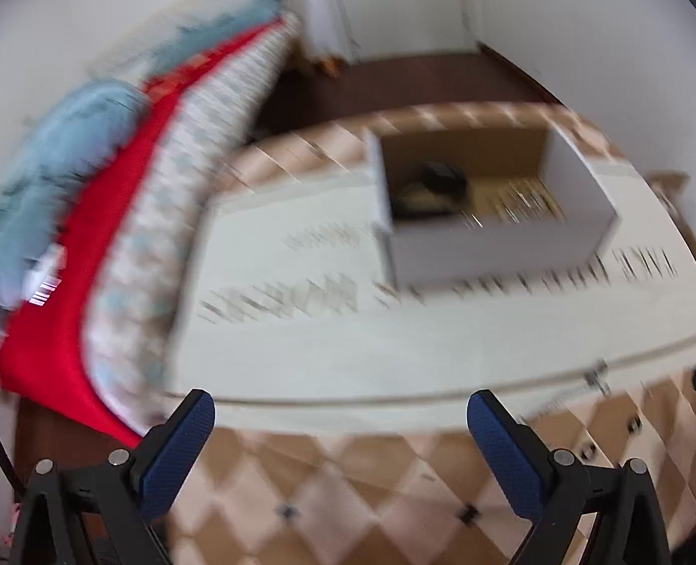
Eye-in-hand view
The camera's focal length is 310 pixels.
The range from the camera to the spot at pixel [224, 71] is 70.5 centimeters.
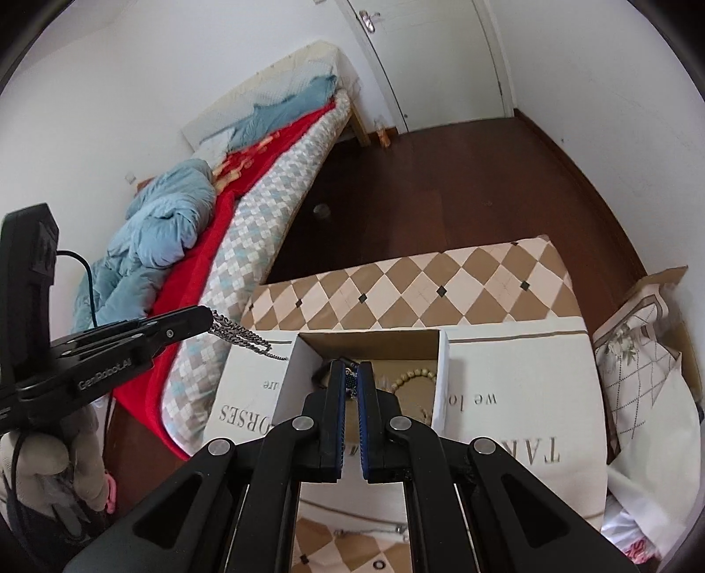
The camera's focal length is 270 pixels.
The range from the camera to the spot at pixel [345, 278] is 45.5 centimeters.
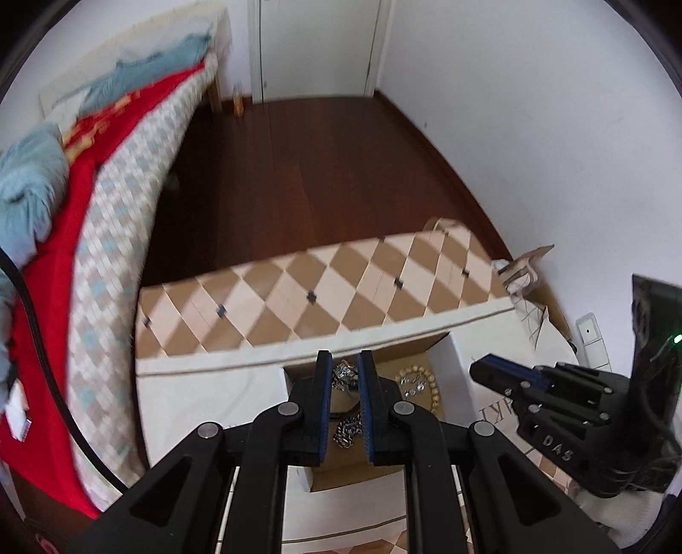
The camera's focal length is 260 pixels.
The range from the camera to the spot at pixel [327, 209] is 102.5 centimeters.
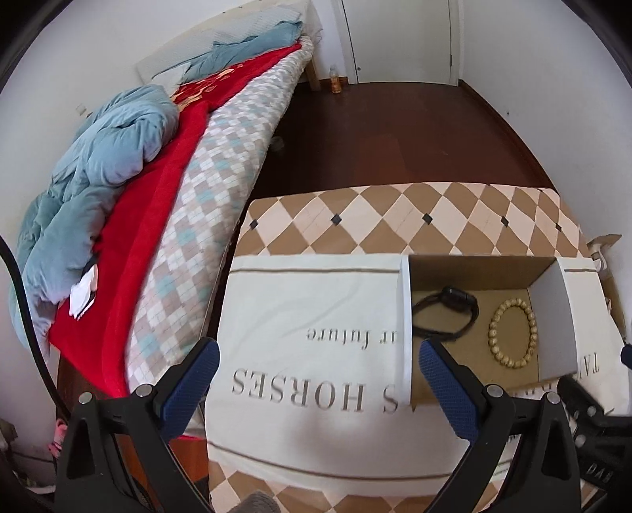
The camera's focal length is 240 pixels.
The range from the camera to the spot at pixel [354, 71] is 152.1 centimeters.
